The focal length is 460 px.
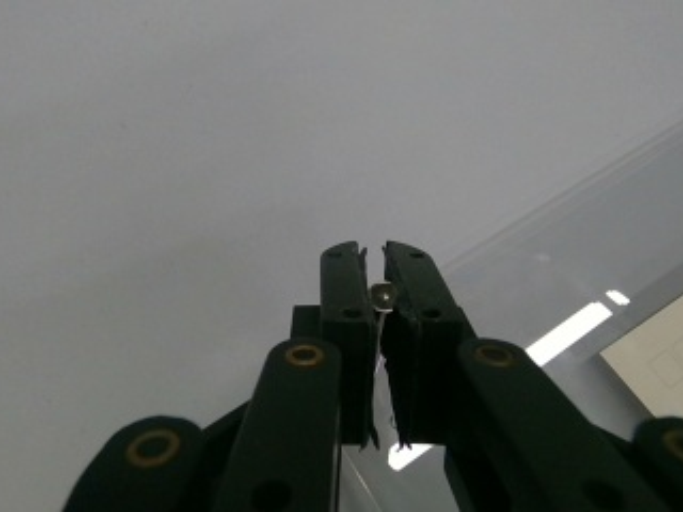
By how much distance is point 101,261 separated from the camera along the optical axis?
0.14 m

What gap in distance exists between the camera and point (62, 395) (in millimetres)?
128

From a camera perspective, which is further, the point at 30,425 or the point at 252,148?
the point at 252,148

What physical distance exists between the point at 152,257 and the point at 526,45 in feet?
0.58

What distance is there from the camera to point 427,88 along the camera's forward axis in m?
0.18

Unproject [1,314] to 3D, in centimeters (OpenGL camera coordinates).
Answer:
(-10.1, -1.7, -13.3)

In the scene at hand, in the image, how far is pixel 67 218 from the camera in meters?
0.15

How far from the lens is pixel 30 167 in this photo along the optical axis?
15.1 centimetres

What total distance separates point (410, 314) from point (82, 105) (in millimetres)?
146

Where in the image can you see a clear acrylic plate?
(620, 214)

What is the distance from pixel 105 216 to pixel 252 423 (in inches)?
4.61

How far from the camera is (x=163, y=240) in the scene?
0.15 metres

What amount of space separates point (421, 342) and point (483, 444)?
0.75 inches

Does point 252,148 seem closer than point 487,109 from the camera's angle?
Yes

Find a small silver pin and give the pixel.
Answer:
[383,291]

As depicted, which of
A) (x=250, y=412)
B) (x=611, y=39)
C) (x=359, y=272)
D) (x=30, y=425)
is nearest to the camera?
(x=250, y=412)

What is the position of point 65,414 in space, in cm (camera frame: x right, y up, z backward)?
(-7.8, -4.5, -12.7)

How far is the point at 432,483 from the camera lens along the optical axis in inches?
5.12

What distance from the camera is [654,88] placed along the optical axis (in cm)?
20.2
